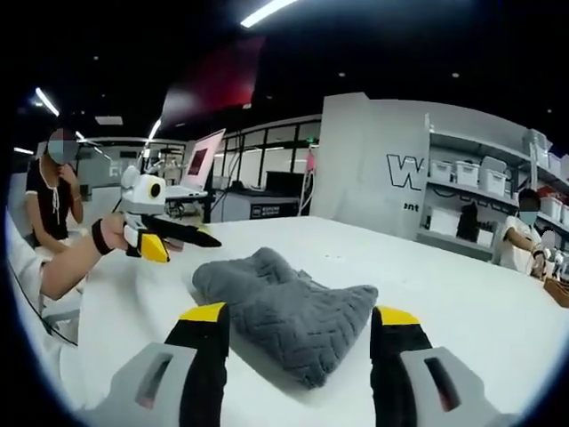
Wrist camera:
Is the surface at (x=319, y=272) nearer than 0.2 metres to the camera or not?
Nope
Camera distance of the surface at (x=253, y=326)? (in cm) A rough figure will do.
15 centimetres
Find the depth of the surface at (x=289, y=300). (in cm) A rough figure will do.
18 centimetres
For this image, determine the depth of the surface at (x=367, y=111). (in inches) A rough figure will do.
93 inches
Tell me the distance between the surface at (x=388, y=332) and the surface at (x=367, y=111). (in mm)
3081 millimetres
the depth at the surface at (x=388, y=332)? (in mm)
69 millimetres
